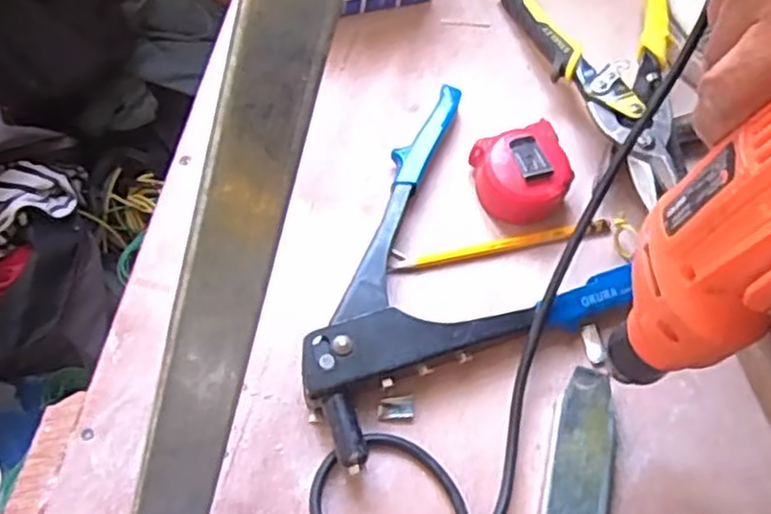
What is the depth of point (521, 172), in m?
0.49
